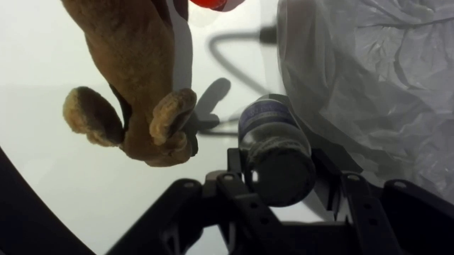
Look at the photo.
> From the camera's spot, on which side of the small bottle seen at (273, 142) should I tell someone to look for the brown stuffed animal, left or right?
left
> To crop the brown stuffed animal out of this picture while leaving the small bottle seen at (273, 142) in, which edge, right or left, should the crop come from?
left
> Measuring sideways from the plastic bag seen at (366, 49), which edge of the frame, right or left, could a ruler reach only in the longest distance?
left
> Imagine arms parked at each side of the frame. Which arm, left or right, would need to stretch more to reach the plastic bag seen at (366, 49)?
left
